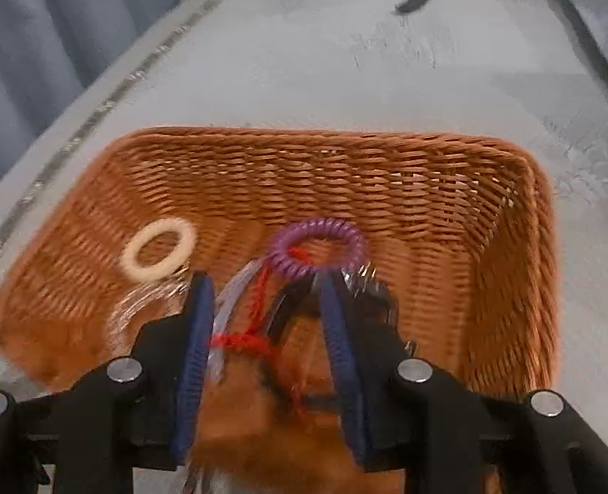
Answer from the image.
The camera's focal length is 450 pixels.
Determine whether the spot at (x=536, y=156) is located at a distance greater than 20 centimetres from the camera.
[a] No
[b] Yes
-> b
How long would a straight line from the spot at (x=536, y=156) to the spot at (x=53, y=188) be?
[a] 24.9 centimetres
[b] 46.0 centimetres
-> b
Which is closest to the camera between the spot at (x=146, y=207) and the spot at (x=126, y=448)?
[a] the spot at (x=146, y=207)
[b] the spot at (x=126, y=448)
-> b
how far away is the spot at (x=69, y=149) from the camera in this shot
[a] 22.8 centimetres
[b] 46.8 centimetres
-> b
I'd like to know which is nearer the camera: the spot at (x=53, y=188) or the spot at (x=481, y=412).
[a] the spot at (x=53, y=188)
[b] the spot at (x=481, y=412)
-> b
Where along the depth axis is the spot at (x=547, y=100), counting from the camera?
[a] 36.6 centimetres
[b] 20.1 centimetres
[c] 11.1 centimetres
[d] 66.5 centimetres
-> a
